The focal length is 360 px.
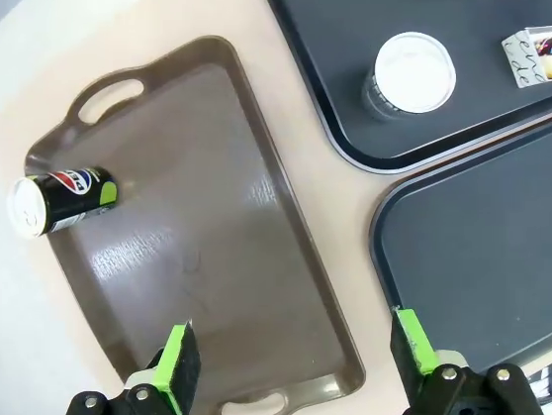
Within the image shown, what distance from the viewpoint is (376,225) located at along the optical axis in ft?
1.071

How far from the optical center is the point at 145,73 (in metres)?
0.319

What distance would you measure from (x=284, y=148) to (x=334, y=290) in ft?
0.490

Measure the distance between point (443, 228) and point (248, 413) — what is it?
31.3 centimetres

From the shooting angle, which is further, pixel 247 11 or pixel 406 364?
pixel 247 11

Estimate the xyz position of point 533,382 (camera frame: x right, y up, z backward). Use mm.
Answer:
(477, -324, -484)

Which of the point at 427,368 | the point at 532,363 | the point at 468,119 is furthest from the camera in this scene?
the point at 532,363

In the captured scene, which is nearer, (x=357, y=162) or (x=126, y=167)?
(x=357, y=162)

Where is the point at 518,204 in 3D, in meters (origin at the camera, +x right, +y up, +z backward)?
(0.249, 0.004, -0.309)

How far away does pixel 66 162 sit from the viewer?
1.206ft

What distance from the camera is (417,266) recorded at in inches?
13.18

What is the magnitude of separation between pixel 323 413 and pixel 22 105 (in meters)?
0.541

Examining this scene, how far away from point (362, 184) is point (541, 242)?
214 millimetres

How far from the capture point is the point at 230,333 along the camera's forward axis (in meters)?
0.374

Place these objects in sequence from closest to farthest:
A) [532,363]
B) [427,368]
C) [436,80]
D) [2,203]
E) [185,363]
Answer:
[427,368]
[185,363]
[436,80]
[532,363]
[2,203]

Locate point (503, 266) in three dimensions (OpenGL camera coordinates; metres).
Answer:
(0.239, -0.062, -0.322)

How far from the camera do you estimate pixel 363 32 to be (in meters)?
0.303

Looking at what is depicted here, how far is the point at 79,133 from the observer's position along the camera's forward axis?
35.5cm

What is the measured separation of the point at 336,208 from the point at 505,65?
0.750 ft

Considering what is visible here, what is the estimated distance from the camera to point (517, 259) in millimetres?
319

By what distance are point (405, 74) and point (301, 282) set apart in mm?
226

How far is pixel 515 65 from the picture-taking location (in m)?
0.277

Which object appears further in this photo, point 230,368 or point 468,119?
point 230,368
